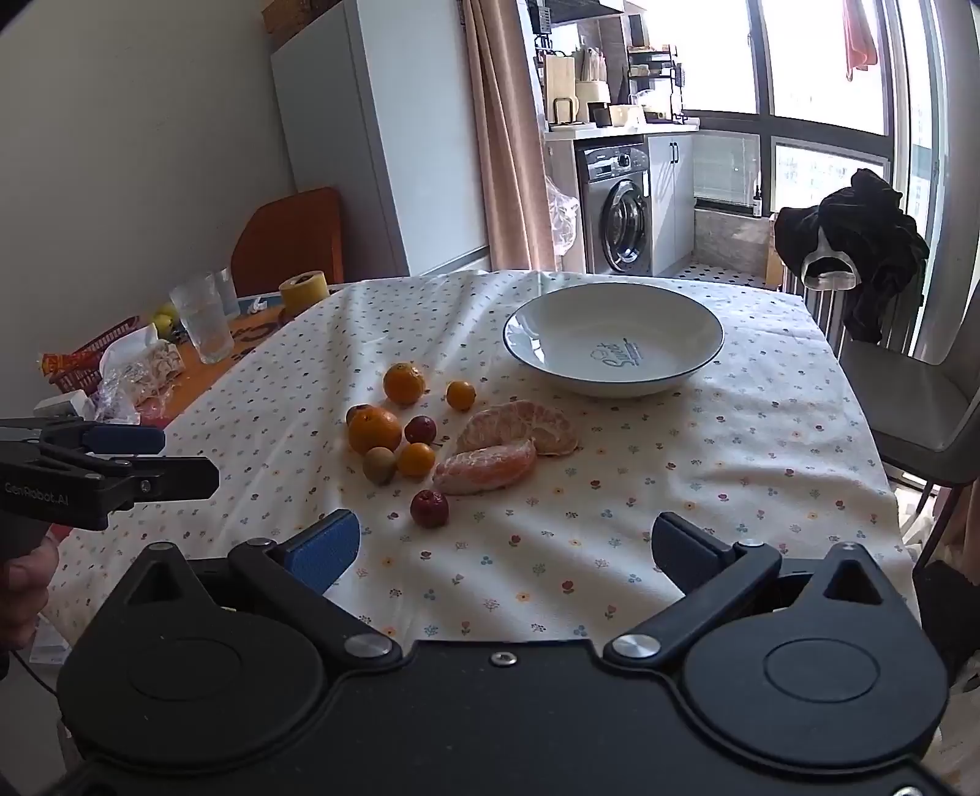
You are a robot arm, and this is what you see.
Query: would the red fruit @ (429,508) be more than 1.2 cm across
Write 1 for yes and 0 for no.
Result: 1
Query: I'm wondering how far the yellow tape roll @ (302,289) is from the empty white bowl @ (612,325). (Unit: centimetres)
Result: 48.5 cm
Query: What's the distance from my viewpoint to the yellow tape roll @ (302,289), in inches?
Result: 26.1 in
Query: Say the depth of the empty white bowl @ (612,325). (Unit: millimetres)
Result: 474 mm
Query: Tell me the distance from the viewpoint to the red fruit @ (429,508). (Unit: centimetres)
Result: 28.6 cm
